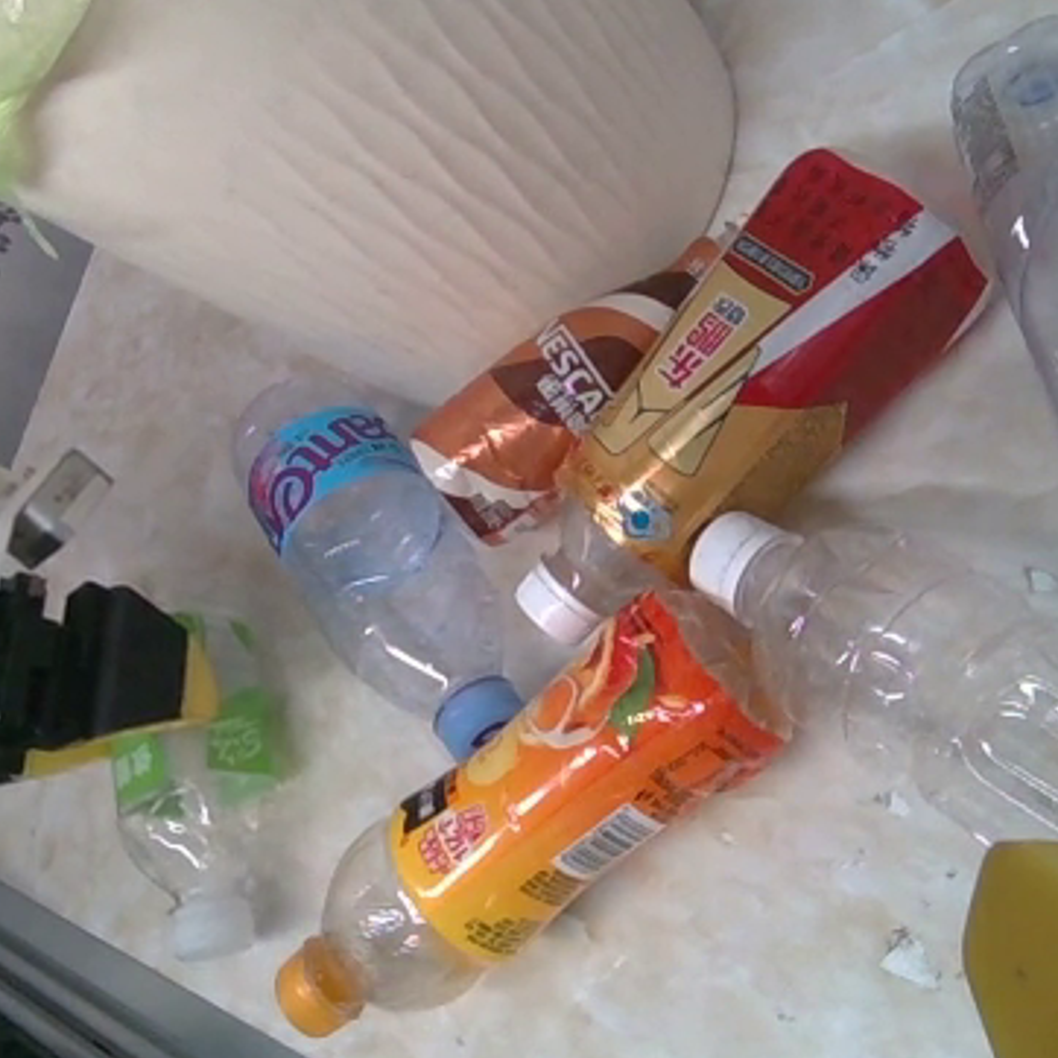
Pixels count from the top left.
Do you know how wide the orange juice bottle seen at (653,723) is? around 0.052 m
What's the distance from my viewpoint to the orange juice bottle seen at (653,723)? around 0.335 m
